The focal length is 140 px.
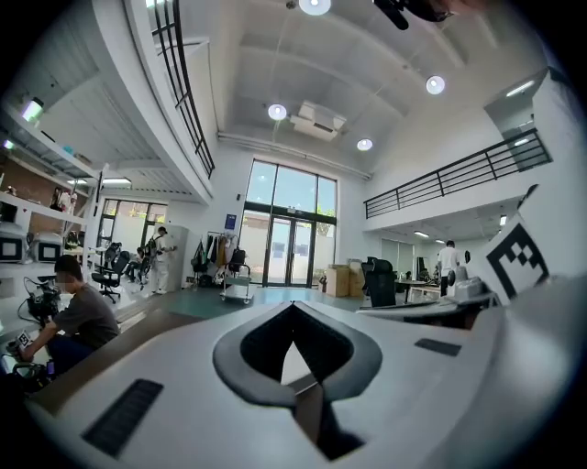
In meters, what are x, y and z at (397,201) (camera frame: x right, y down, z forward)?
(3.704, -1.128, 4.106)

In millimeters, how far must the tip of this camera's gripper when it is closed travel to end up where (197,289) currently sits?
4124

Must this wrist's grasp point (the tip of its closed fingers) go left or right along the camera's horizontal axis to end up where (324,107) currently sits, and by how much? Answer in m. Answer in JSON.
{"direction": "right", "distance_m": 0.936}

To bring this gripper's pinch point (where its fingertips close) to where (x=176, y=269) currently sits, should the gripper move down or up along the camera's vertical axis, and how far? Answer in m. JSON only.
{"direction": "down", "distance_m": 0.933}

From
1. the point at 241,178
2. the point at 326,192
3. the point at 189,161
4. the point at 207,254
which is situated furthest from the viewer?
the point at 326,192

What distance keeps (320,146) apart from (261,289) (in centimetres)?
575.5

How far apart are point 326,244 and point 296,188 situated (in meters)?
2.418

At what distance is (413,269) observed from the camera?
6.292 metres

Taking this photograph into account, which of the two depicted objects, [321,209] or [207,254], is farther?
[321,209]

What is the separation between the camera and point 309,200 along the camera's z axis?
205.26 inches

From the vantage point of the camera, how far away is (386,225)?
174.58 inches

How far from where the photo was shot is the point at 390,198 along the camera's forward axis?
174.07 inches

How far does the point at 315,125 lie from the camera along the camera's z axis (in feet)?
10.792

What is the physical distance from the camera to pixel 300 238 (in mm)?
4932

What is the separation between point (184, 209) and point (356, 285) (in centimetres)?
591.1

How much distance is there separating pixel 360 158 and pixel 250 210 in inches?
215.02

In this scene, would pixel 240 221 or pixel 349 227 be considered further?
pixel 349 227

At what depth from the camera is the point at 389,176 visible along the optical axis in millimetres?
4446

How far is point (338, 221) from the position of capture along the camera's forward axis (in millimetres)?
5223

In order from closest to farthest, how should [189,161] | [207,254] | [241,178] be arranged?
1. [189,161]
2. [207,254]
3. [241,178]

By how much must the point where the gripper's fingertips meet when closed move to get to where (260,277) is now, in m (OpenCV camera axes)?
(-1.026, 1.366, 4.256)

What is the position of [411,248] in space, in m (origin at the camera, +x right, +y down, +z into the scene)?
(6.857, 0.848, 6.487)

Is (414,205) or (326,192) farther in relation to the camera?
(326,192)

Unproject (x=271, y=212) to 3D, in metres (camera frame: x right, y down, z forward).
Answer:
(-0.691, -0.759, 4.697)

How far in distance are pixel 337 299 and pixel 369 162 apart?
5854 millimetres

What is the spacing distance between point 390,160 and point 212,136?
6.327m

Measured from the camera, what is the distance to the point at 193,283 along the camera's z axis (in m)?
3.275
